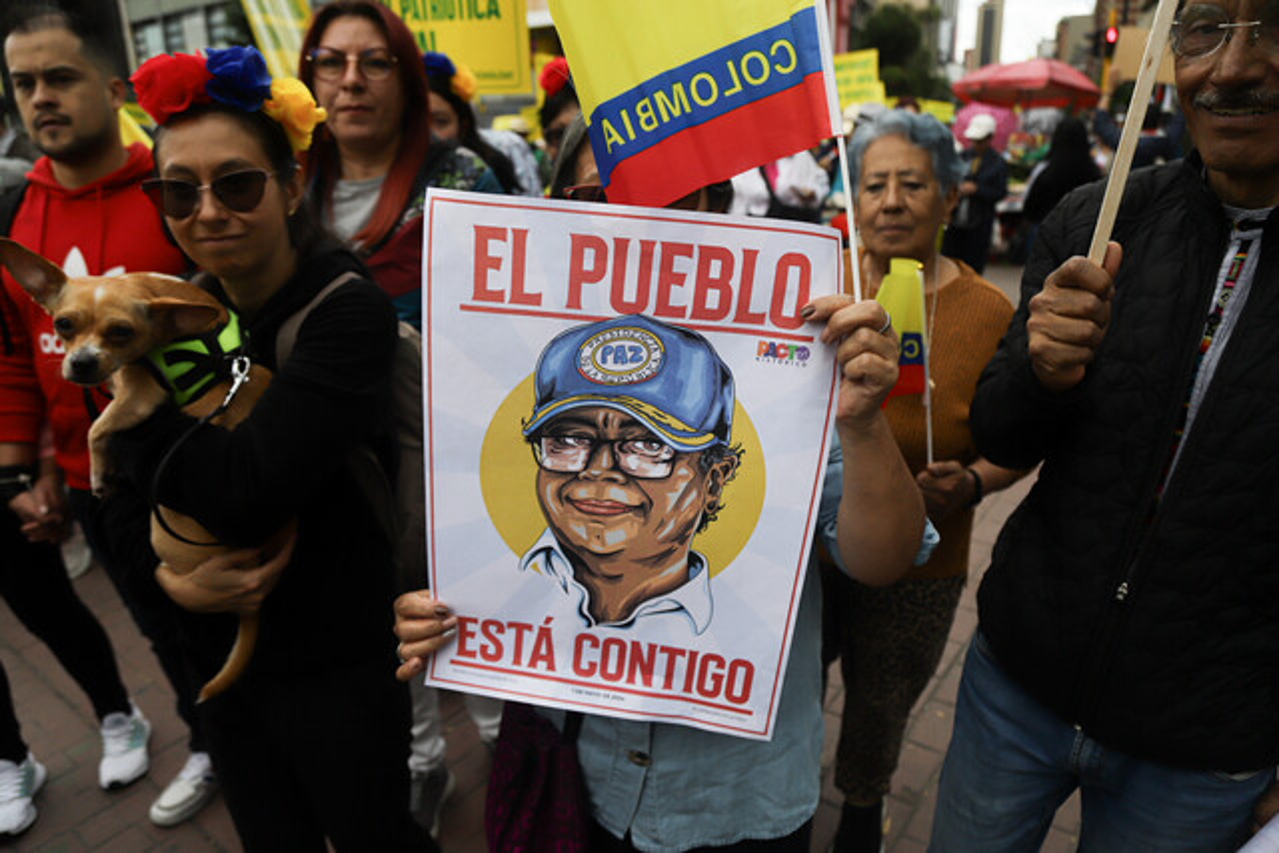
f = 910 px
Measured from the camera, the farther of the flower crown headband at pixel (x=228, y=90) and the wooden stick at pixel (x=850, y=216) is the flower crown headband.
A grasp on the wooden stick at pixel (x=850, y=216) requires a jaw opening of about 0.8 cm.
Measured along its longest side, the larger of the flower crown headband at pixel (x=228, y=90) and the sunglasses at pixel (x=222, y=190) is the flower crown headband.
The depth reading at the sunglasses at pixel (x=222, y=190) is 112.3 cm.
